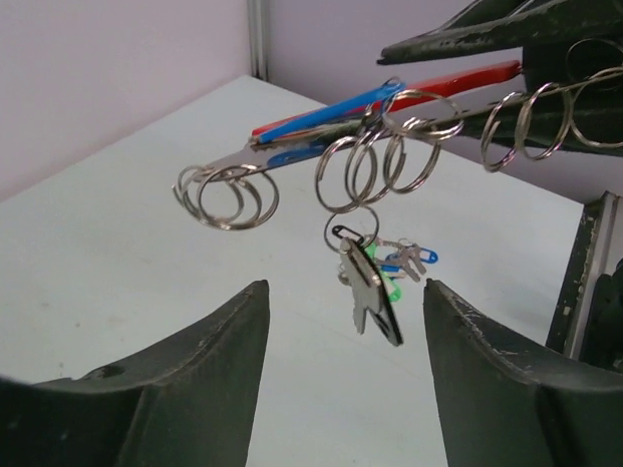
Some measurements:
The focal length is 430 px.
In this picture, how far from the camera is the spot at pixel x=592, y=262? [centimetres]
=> 58.0 cm from the camera.
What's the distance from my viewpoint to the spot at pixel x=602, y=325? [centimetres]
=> Depth: 46.7 cm.
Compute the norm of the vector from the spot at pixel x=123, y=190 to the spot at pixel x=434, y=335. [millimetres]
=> About 605 mm, straight-line.
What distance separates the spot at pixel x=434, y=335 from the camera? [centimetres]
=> Somewhere near 12.4 cm.
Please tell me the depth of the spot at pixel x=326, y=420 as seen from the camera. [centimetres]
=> The spot at pixel x=326, y=420 sits about 41.6 cm away.
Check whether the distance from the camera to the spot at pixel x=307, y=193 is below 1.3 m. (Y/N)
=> Y
